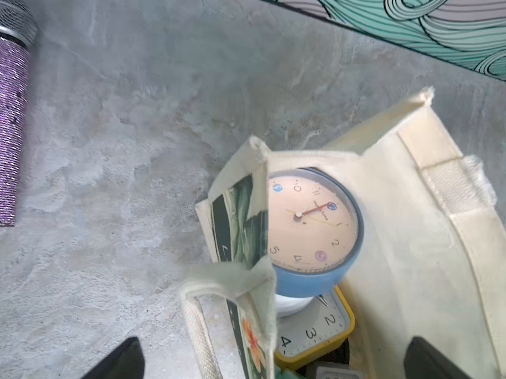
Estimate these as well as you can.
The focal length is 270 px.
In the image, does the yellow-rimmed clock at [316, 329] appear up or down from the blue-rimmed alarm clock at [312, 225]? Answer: Down
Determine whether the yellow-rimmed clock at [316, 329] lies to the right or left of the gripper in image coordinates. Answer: Right
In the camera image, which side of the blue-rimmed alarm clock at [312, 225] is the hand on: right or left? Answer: Left
